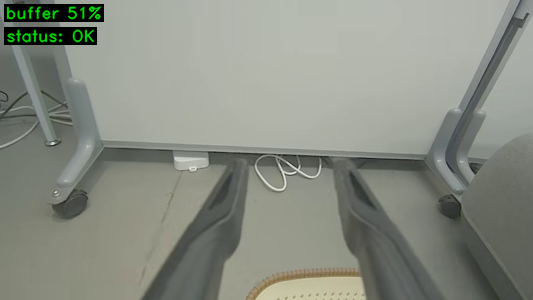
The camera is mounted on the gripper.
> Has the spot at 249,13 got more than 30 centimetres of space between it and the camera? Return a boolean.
true
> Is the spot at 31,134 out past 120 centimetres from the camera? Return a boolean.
false
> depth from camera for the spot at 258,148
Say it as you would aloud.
eighty-one centimetres
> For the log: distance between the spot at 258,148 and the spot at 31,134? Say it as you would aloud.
sixty-seven centimetres
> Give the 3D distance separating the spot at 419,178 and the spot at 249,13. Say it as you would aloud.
sixty-eight centimetres
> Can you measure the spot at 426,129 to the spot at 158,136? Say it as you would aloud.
seventy-three centimetres
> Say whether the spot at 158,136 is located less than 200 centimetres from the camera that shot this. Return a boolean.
true
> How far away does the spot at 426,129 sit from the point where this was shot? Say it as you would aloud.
seventy-eight centimetres
